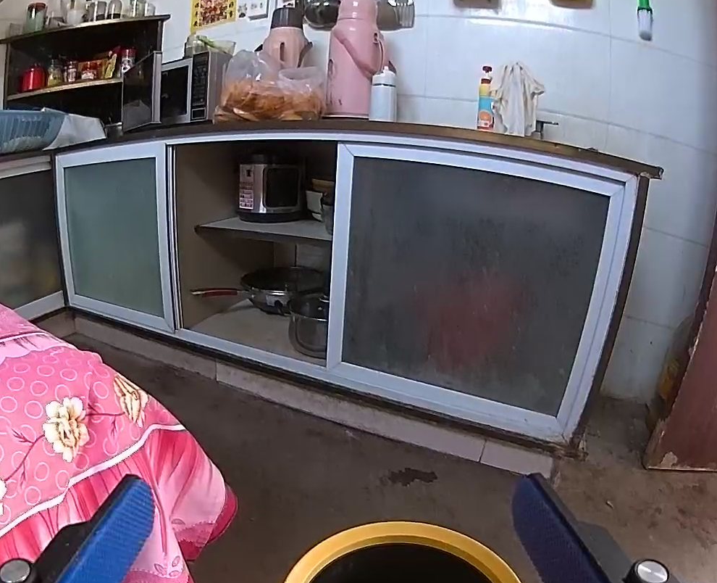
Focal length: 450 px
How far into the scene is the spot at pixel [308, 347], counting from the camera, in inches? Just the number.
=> 47.5
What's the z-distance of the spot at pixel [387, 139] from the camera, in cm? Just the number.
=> 88.4
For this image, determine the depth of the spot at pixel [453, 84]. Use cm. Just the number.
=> 132.1
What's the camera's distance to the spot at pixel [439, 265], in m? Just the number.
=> 0.936
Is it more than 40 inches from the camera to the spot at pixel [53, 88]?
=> yes
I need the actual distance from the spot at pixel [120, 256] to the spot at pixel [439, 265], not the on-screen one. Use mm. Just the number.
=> 1012
